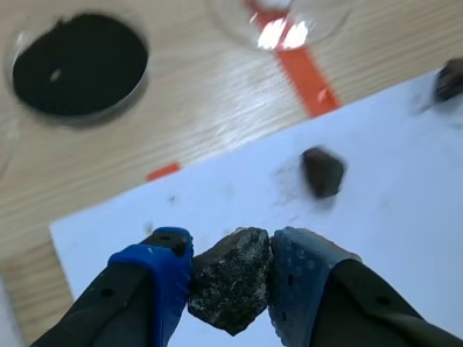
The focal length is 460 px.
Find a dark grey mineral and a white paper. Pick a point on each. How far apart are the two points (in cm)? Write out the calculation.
Dark grey mineral: at (230, 273), depth ≈ 12.5 cm
White paper: at (440, 206), depth ≈ 24.6 cm
Gap across the image ≈ 13.0 cm
Depth gap = 24.6 − 12.5 = 12.1 cm
Distance = √(gap across the image² + depth gap²) = √(13.0² + 12.1²) = 17.8 cm
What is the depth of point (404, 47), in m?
0.274
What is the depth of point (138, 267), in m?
0.108
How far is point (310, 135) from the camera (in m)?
0.259
